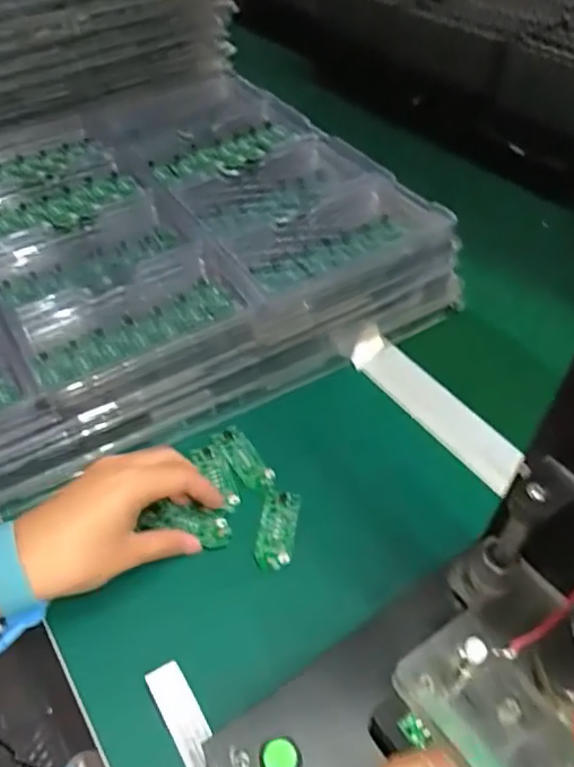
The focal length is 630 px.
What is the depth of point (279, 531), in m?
0.418
